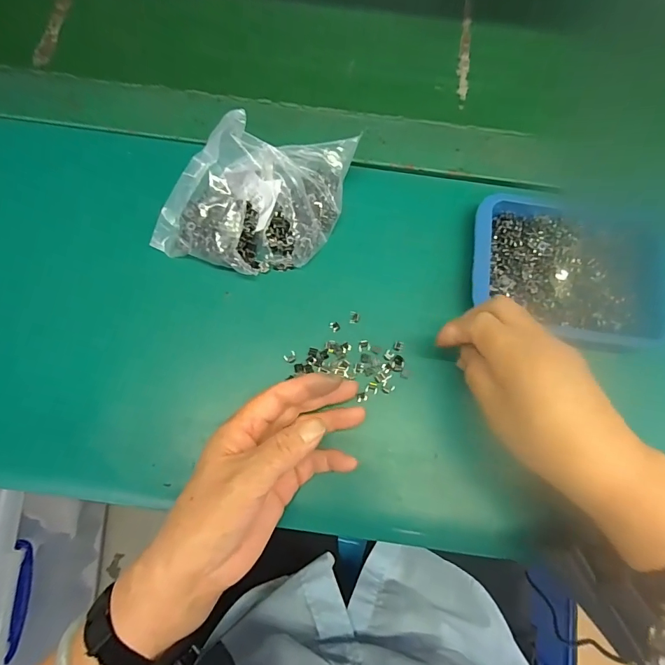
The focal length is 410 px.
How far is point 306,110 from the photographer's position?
39.2 cm

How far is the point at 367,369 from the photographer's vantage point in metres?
0.316

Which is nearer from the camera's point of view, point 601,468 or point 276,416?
point 601,468

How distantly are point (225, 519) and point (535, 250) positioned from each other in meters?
0.300

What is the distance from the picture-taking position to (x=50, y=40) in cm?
41.1

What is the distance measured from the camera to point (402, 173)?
36.4cm

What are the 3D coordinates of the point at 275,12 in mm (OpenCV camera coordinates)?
(-58, -323, 414)

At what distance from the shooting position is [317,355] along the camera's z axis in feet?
1.045

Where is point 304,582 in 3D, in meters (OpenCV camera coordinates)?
(-0.026, 0.228, 0.374)

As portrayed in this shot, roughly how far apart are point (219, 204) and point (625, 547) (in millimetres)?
338

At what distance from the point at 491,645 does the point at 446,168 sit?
450 mm

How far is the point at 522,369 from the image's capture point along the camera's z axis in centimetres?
22.7

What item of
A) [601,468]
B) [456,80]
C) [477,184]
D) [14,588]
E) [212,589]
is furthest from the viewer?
[14,588]

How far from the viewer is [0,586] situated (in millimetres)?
586

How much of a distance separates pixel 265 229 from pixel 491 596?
420mm

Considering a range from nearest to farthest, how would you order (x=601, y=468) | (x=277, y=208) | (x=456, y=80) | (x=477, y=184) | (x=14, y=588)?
(x=601, y=468) < (x=277, y=208) < (x=477, y=184) < (x=456, y=80) < (x=14, y=588)

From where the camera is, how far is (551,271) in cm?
32.6

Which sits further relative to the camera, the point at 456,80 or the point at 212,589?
the point at 456,80

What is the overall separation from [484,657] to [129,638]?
0.331 m

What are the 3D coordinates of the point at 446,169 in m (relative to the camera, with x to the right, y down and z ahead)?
(0.103, -0.146, 0.367)

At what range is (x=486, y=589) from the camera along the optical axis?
1.376 feet

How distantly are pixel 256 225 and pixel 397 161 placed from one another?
0.462 feet

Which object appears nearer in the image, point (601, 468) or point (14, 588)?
point (601, 468)
